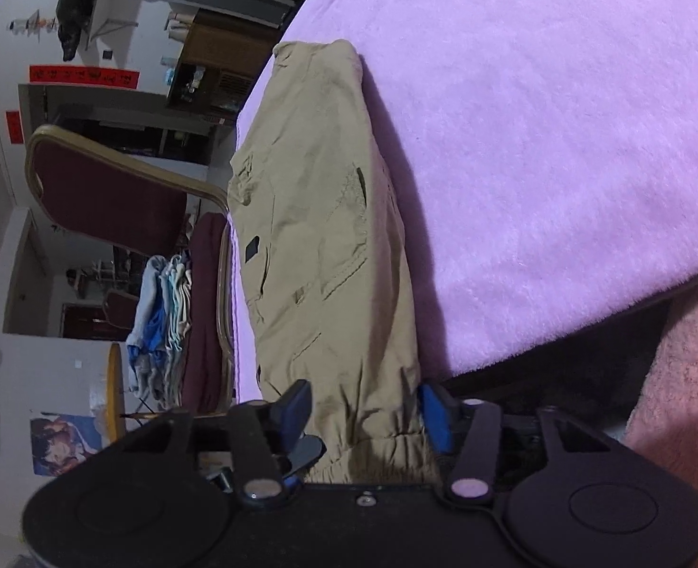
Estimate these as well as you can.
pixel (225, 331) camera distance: 0.54 meters.
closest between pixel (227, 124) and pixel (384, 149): Pixel (384, 149).
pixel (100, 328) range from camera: 4.47 meters.
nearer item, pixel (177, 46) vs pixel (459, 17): Pixel (459, 17).
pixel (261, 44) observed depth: 1.87 meters.
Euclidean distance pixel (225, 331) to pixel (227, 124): 2.54 meters.
